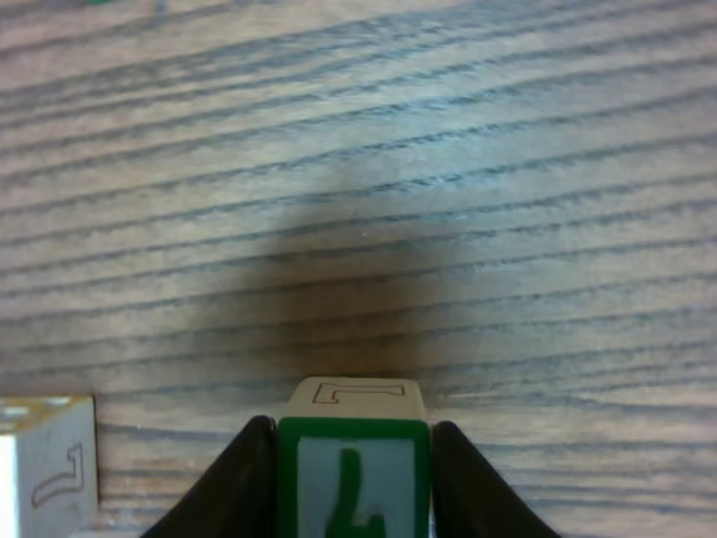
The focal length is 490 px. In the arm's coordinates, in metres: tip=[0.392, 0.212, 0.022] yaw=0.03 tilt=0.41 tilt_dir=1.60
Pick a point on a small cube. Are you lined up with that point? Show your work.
Small cube: pixel (353, 426)
Where the gripper would land: (366, 445)
Offset right in the image: about -0.003 m
Offset up in the image: about 0.009 m
Image right, in the arm's axes = (cos(yaw), sin(yaw)) = (cos(0.03), sin(0.03)) = (1.000, 0.030)
Image up, in the arm's axes = (-sin(yaw), cos(yaw)) = (-0.030, 1.000)
Move = offset right * image right + offset up * image up = -0.003 * (1.000, 0.030) + 0.009 * (-0.030, 1.000) = (-0.003, 0.009) m
Target = tip + move = (0.392, 0.212) + (-0.003, 0.009) = (0.389, 0.221) m
Distance to move = sqrt((-0.003)^2 + 0.009^2) = 0.009 m
Lined up (within 0.02 m)? 0.009 < 0.02, so yes
